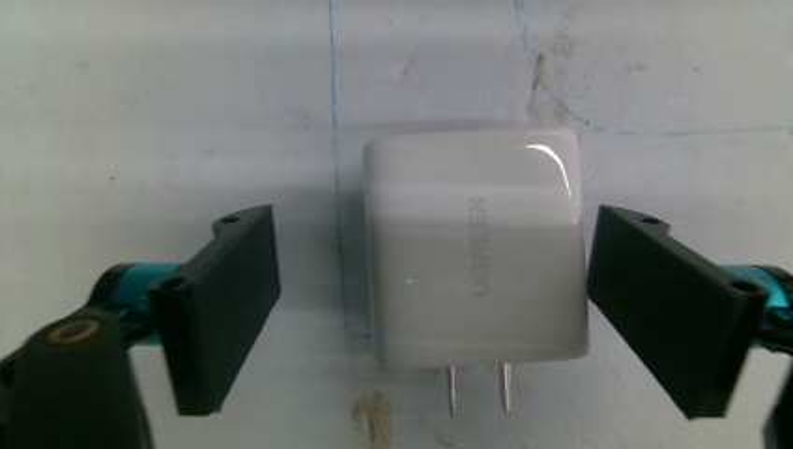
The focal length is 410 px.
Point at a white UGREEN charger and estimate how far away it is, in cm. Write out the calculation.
Position in the image: (472, 191)
Endpoints: (468, 131), (482, 364)
Size in pixels = √((482 - 468)² + (364 - 131)²) = 233 px
Physical size ≈ 4.8 cm
Distance from the camera = focal length × physical size / size in pixels = 410 × 4.8 / 233 = 8.4 cm
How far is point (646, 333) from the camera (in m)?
0.078
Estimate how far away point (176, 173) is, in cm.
11.4
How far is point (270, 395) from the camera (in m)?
0.112
